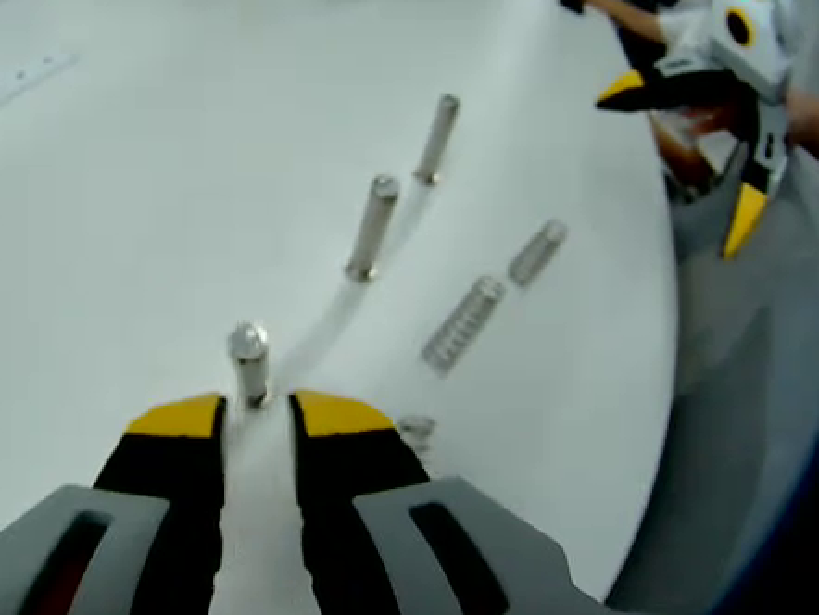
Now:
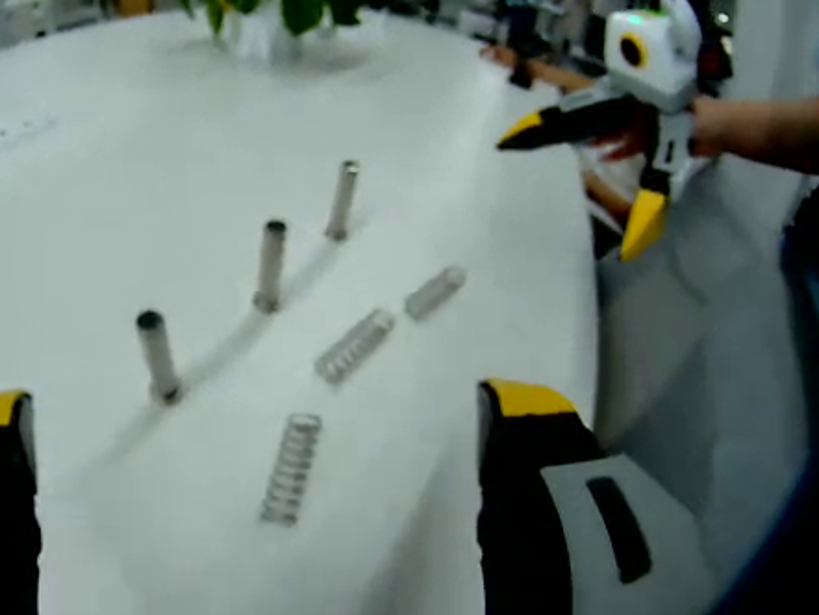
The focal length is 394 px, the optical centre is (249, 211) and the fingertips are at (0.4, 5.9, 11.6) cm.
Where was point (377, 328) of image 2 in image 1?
[485, 300]
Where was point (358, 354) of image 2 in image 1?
[467, 333]
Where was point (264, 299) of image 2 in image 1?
[357, 266]
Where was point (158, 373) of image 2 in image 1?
[248, 381]
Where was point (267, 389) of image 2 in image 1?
[371, 380]
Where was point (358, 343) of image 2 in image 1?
[467, 319]
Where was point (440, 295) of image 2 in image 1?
[541, 255]
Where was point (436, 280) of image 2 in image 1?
[537, 238]
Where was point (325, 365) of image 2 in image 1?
[433, 349]
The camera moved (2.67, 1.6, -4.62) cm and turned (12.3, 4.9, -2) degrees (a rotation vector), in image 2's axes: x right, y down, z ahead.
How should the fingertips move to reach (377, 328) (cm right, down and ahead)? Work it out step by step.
Same point in image 1: (485, 300)
Lens distortion: too large to triangulate
Depth by eye ≈ 20.3 cm
Right of the camera ≈ 7.1 cm
Down from the camera ≈ 6.5 cm
From the fingertips = (right, down, depth) − fingertips = (7.1, 6.5, 20.3) − (0.4, 5.9, 11.6) = (6.7, 0.6, 8.7) cm
Between the fingers? no
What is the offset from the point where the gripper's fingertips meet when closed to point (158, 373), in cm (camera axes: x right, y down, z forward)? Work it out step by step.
Same point in image 1: (248, 381)
Lens distortion: small
Corrected for the turn = (248, 381) rotated by (-12.3, -4.9, 2) degrees = (203, 494)
Shift in y = 494 − 373 = 121 px
Pixels from centre = 494 − 211 = 283 px
Depth = (focal length × move down − pixels from centre × move ahead) ÷ shift = (394 × 1.6 − 283 × (-4.62)) ÷ 121 = (630.4 − (-1307.46)) ÷ 121 = 1937.86 ÷ 121 = 16.0 cm
Right of the camera ≈ -4.0 cm
Down from the camera ≈ 7.1 cm
From the fingertips = (right, down, depth) − fingertips = (-4.0, 7.1, 16.0) − (0.4, 5.9, 11.6) = (-4.4, 1.2, 4.4) cm
Between the fingers? no
